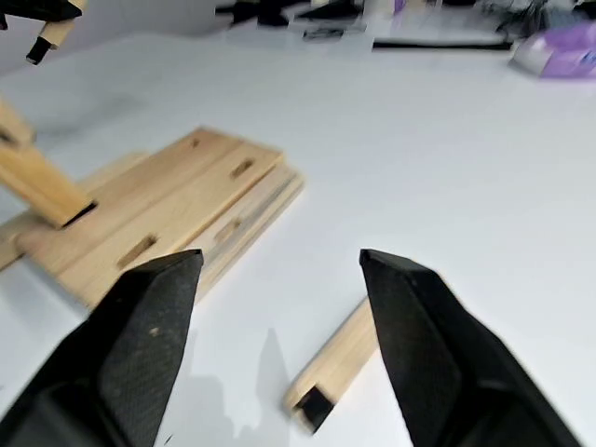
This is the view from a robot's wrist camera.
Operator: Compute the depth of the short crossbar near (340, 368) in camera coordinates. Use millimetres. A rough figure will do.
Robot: 168 mm
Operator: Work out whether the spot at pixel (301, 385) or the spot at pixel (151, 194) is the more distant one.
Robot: the spot at pixel (151, 194)
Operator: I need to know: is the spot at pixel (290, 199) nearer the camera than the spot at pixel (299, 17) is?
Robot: yes
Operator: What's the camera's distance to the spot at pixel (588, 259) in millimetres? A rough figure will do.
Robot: 219 mm
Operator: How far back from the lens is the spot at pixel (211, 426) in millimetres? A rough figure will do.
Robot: 162 mm
